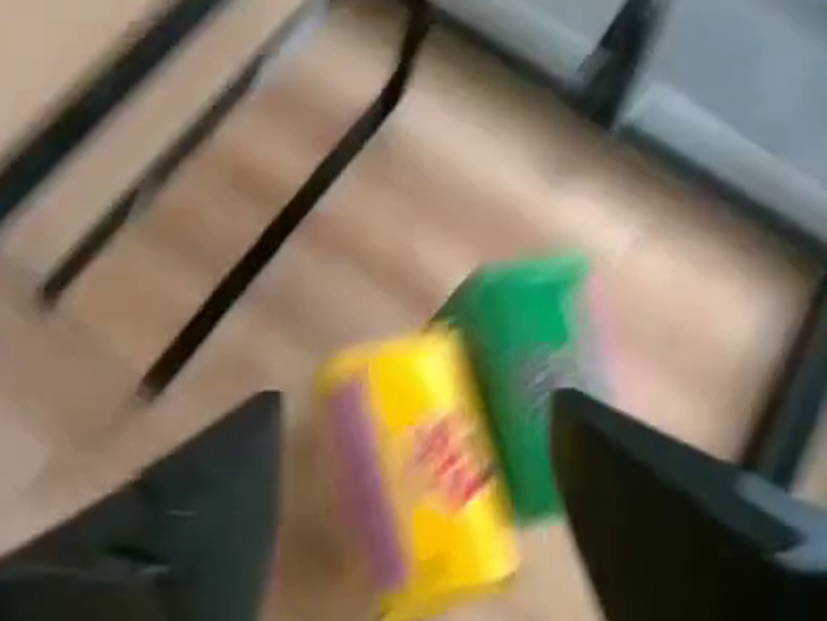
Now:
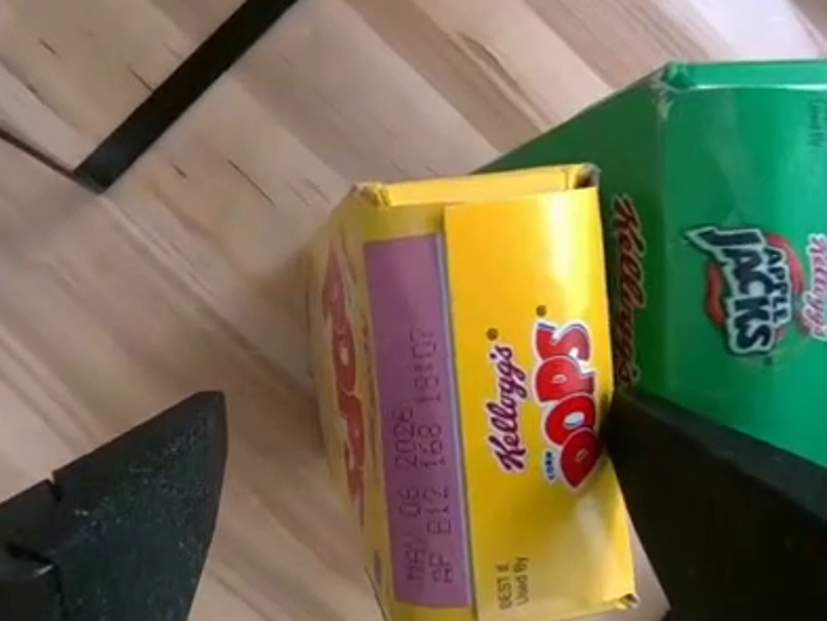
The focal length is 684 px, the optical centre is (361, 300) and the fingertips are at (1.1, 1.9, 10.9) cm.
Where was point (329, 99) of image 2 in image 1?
[307, 312]
